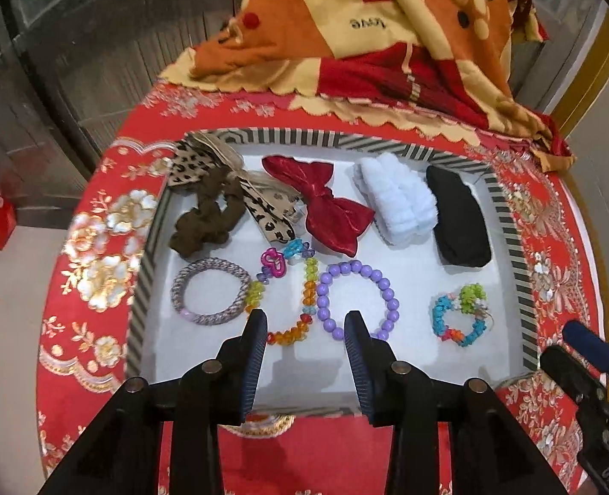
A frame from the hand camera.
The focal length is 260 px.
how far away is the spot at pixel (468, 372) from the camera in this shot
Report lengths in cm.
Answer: Approximately 17.8 cm.
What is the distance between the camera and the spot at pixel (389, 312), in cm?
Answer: Approximately 19.6 cm.
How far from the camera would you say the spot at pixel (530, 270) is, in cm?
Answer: Approximately 22.8 cm.
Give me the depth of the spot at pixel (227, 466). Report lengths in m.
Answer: Approximately 0.142 m.
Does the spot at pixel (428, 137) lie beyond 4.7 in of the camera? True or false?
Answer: True.
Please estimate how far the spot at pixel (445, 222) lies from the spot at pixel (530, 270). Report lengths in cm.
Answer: Approximately 15.0 cm.
